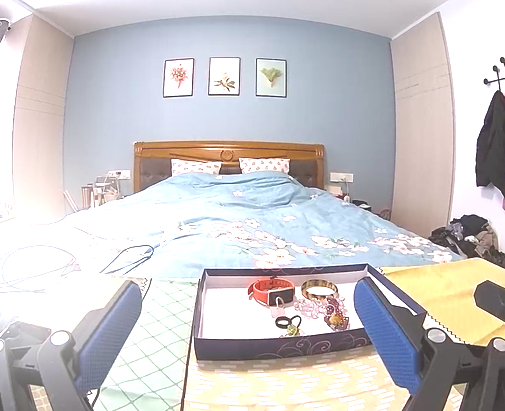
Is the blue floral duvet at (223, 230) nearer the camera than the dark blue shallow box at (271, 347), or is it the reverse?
Of the blue floral duvet at (223, 230) and the dark blue shallow box at (271, 347), nearest the camera position is the dark blue shallow box.

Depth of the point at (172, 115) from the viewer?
Along the camera's viewing axis, the point at (172, 115) is 237.5 centimetres out.

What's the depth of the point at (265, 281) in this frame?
The camera sees the point at (265, 281) at a depth of 41.9 centimetres.

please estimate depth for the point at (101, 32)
The estimated depth of the point at (101, 32) from the camera is 214.8 centimetres.

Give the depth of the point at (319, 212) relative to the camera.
Measured from the camera, the point at (319, 212) is 148.3 centimetres away.

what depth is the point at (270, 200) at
The distance between the lens and the point at (270, 200) is 182.2 centimetres.

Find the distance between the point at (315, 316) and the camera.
The range from the camera to the point at (315, 316) is 34.1 centimetres.

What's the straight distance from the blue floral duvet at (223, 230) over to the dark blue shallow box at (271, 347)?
The estimated distance from the dark blue shallow box at (271, 347) to the blue floral duvet at (223, 230) is 64.4 centimetres.

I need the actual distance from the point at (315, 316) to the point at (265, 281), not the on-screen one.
The real-world distance between the point at (315, 316) and the point at (265, 281) is approximately 10.7 centimetres.

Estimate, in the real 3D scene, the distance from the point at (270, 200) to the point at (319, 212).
The actual distance between the point at (270, 200) and the point at (319, 212) is close to 43.5 centimetres.

